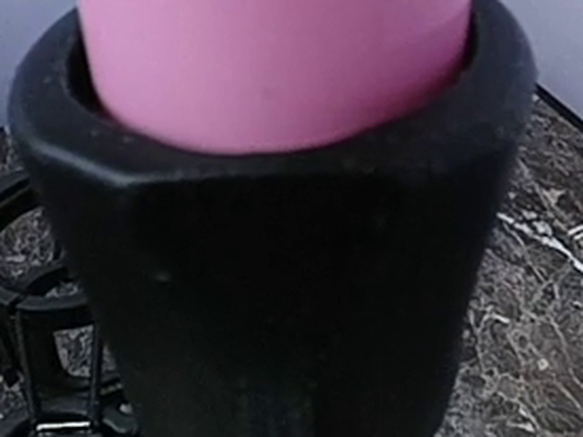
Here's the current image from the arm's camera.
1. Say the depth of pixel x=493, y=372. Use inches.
about 14.6 inches
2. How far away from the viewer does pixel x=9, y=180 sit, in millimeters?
about 178 millimeters
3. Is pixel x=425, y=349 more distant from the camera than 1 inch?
yes
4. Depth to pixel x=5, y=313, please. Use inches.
about 6.0 inches
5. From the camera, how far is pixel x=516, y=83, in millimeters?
about 53 millimeters
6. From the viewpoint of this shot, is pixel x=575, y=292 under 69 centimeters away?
yes
